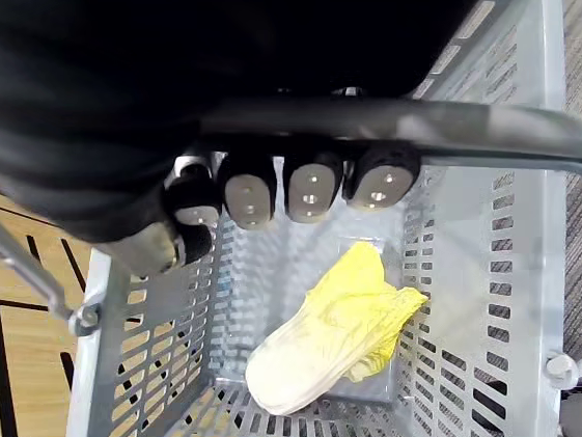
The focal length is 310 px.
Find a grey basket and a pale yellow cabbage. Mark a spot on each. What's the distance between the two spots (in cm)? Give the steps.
Grey basket: at (527, 242), depth: about 16.5 cm
Pale yellow cabbage: at (331, 334), depth: about 30.7 cm
Gap in the image plane: about 11.7 cm
Depth gap = 30.7 - 16.5 = 14.2 cm
Distance = sqrt(gap in the image plane^2 + depth gap^2) = sqrt(11.7^2 + 14.2^2) = 18.4 cm
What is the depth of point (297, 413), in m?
0.285
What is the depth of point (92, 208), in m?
0.062
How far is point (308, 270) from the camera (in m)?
0.355
